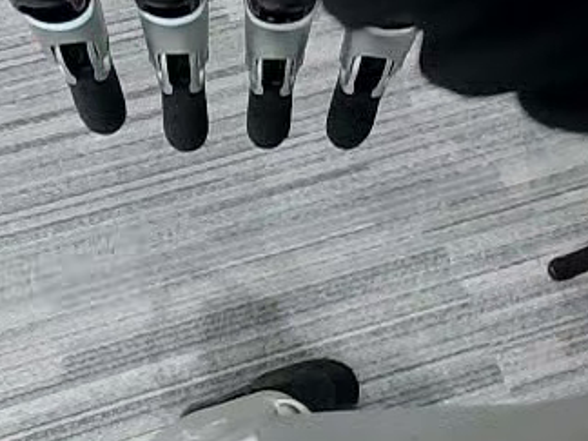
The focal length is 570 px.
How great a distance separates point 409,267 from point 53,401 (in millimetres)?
420

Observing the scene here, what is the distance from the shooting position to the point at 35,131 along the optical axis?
2.159ft

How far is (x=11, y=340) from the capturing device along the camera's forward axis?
1.886ft

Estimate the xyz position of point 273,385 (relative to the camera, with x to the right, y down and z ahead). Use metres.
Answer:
(-0.021, 0.165, 0.556)

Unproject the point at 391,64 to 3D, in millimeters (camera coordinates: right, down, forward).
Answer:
(25, -41, 159)

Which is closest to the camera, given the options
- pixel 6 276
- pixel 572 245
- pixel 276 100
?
pixel 276 100

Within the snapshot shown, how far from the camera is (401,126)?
2.355 ft

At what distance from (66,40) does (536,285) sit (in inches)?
25.52

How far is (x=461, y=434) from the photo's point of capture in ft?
0.523

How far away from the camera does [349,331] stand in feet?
2.075

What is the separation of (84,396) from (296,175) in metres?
0.348

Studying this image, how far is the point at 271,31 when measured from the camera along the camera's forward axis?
15.4cm

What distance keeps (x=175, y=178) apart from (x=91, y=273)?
0.148 m

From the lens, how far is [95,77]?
152 millimetres

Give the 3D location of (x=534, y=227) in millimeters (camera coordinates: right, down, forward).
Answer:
(274, 10, 701)

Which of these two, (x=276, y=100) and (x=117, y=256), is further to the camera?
(x=117, y=256)

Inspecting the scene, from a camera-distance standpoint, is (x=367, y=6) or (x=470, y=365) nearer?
(x=367, y=6)

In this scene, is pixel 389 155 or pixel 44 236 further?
pixel 389 155

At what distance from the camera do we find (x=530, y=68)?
82 millimetres

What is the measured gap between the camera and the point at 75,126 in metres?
0.667

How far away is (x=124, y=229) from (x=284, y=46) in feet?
1.681

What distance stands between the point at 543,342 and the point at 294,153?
349 millimetres

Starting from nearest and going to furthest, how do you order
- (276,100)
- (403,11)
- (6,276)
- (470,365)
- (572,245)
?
(403,11), (276,100), (6,276), (470,365), (572,245)
